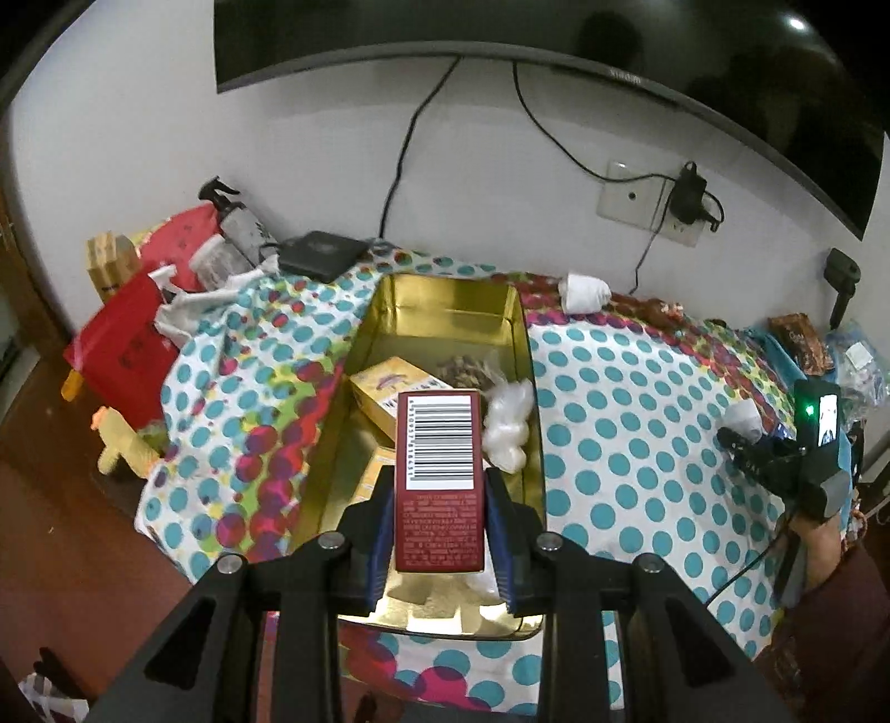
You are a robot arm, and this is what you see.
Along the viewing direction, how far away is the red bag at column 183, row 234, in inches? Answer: I'd estimate 16.4 inches.
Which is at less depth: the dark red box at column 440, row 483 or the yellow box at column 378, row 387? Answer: That's the dark red box.
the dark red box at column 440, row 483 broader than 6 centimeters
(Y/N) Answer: N.
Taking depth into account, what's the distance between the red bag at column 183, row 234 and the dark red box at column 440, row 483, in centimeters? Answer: Close to 60.5 centimeters.
